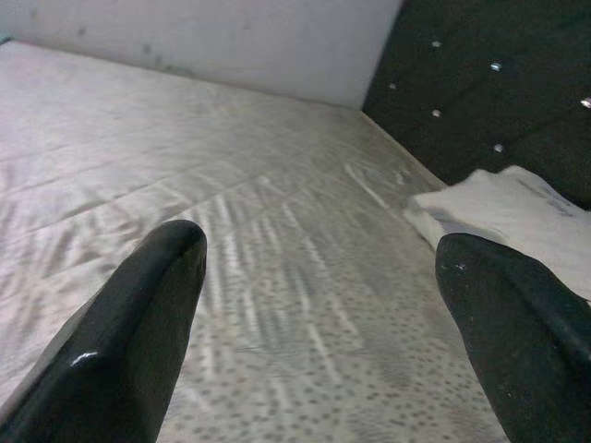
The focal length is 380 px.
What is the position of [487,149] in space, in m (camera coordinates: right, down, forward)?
(0.494, -0.187, 0.987)

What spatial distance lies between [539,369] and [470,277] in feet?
0.08

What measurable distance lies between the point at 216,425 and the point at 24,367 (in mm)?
194

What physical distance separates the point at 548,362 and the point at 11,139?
833mm

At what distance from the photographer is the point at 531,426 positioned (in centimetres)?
6.7

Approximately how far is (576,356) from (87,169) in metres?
0.74

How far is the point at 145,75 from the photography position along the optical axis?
1124 mm

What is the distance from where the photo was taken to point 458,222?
0.74 metres

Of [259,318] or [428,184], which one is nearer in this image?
[259,318]

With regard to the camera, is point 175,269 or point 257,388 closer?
point 175,269

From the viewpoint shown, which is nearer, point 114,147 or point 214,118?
point 114,147

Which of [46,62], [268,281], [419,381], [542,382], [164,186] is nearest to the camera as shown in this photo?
[542,382]

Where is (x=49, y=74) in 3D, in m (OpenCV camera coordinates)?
(-0.617, -0.363, 0.926)

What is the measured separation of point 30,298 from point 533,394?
0.50m

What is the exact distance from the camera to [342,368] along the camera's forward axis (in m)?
0.47

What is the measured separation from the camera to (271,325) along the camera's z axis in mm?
492

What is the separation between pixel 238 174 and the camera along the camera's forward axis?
799 millimetres

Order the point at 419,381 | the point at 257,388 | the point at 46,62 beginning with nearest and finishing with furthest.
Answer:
1. the point at 257,388
2. the point at 419,381
3. the point at 46,62

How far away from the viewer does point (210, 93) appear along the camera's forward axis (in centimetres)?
116.5

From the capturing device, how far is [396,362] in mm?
503

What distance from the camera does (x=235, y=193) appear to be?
28.83 inches

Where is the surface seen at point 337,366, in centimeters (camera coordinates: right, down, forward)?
(4.8, 18.2, 46.9)

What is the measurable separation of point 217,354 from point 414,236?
0.52 m
